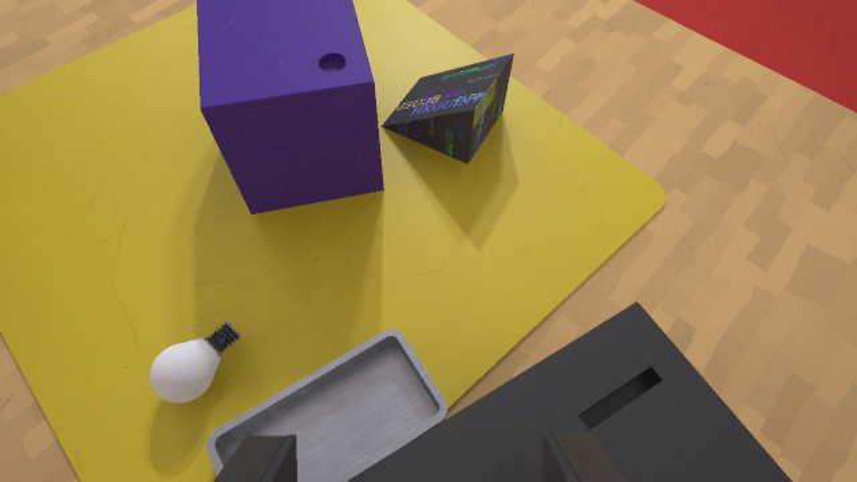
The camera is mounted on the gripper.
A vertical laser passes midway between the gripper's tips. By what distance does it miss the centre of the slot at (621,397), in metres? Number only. 0.073
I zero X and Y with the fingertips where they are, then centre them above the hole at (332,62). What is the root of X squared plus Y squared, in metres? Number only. 0.169
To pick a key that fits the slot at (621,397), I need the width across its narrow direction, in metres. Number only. 0.006
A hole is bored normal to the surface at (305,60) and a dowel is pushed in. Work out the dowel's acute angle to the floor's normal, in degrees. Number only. 0
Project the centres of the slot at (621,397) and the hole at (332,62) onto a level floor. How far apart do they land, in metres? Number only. 0.174
